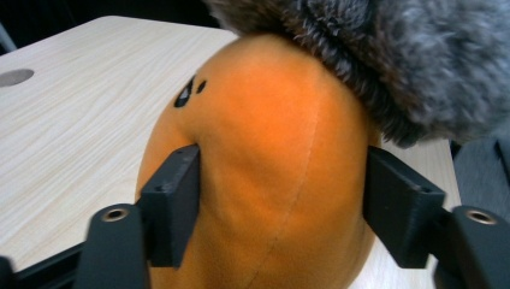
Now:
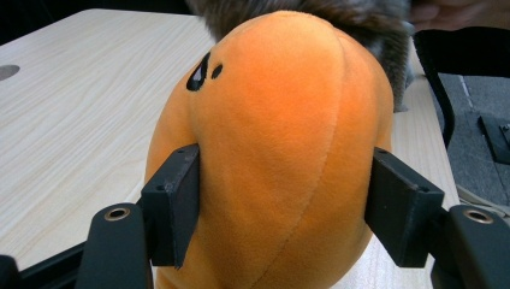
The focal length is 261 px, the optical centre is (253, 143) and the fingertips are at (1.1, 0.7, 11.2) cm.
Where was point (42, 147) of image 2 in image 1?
[45, 157]
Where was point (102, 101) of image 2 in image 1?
[110, 112]
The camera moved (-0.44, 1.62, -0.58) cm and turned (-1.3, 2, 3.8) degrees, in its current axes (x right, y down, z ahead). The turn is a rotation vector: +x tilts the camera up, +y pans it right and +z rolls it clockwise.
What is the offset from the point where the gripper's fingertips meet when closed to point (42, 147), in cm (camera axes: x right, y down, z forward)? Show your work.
In image 1: (45, 157)
Lens distortion: small
With the camera's turn undone = (45, 157) rotated by (1.3, -2, -3.8) degrees = (31, 166)
Disparity in y = 166 − 147 = 19 px
Pixels from centre = 166 − 143 = 23 px
Depth = (focal length × move down − pixels from centre × move ahead) ÷ disparity = (261 × 1.62 − 23 × (-0.58)) ÷ 19 = (422.82 − (-13.34)) ÷ 19 = 436.16 ÷ 19 = 23.0 cm
Right of the camera ≈ -18.8 cm
Down from the camera ≈ 0.3 cm
From the fingertips = (right, down, depth) − fingertips = (-18.8, 0.3, 23.0) − (1.1, 0.7, 11.2) = (-19.9, -0.4, 11.8) cm
Would the fingertips close on that exact spot? no
